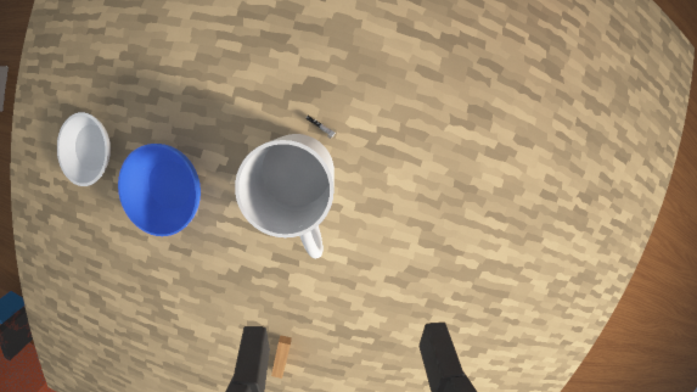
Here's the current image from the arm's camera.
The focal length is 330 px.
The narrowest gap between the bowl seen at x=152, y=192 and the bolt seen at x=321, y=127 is 12.1 centimetres.
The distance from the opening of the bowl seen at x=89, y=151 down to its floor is 2.0 centimetres.
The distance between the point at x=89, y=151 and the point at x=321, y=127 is 28.3 centimetres.
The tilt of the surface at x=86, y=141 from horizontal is 0 degrees.
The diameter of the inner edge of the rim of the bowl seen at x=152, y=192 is 9.4 centimetres.
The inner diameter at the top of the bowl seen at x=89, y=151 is 8.0 centimetres.
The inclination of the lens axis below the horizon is 76 degrees.
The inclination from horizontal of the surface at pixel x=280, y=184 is 0 degrees.
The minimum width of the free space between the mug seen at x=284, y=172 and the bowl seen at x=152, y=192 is 5.7 centimetres.
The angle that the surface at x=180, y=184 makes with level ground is 0 degrees.
